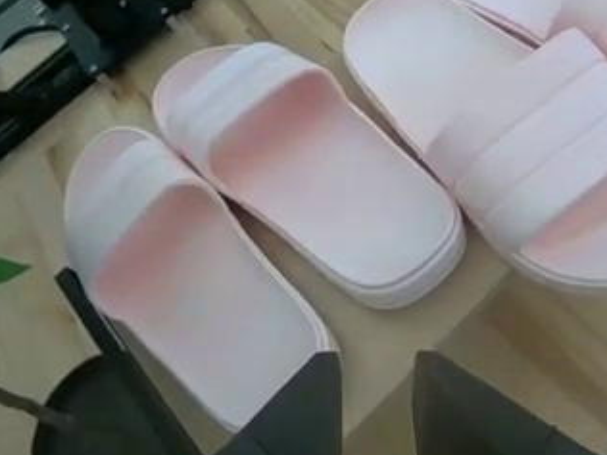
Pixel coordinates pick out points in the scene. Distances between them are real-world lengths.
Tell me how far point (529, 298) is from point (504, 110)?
0.658 feet

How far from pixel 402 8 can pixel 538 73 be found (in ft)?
0.394

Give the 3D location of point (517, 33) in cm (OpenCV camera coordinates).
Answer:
(12.4, -11.2, 36.2)

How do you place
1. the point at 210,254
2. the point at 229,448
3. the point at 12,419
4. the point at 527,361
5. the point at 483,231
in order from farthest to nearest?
the point at 12,419
the point at 527,361
the point at 210,254
the point at 483,231
the point at 229,448

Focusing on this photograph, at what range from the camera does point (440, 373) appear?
94 millimetres

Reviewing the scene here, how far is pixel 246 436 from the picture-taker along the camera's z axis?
7.2cm

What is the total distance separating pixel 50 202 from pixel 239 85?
16.69 inches

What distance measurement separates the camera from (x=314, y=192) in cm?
36.1

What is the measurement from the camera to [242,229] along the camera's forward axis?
38.3 cm

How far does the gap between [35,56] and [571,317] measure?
74.5cm

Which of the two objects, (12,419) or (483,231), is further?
(12,419)

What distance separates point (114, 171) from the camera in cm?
38.6

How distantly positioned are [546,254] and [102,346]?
0.808 feet

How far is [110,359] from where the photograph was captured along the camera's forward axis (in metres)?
0.354

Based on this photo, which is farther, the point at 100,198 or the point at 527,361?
the point at 527,361

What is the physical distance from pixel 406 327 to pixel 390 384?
3.2 centimetres

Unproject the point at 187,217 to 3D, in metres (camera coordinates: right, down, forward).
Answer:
(-0.066, -0.005, 0.359)

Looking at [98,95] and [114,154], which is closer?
[114,154]

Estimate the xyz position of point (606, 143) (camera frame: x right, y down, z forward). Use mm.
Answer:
(140, -39, 285)

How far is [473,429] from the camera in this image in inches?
2.96

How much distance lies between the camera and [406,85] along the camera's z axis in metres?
0.364

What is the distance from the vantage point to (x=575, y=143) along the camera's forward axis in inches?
11.43

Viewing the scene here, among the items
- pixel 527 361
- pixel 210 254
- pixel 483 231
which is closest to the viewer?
pixel 483 231
